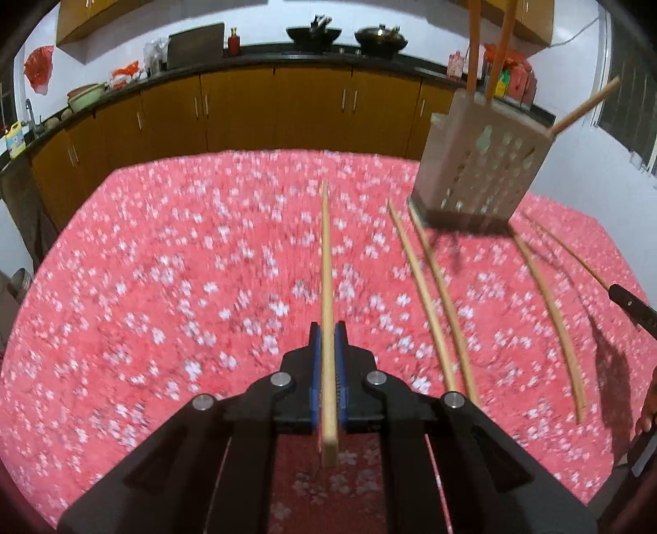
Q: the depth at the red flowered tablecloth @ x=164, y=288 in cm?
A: approx. 17.2 centimetres
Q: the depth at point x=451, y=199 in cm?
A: approx. 22.4 centimetres
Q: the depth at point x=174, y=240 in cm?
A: approx. 20.7 centimetres
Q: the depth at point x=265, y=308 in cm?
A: approx. 17.1 centimetres
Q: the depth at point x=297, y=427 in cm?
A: approx. 6.4 centimetres
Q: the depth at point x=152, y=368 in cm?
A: approx. 12.9 centimetres
